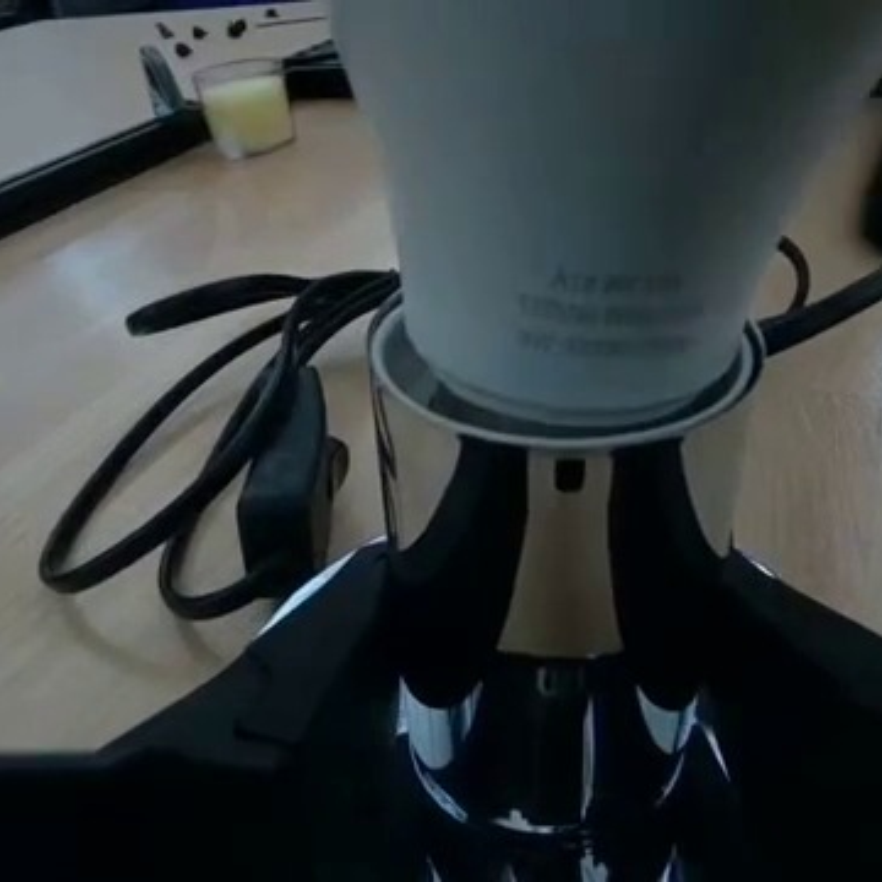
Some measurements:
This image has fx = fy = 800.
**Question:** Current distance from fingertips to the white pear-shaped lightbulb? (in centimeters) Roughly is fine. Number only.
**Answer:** 7

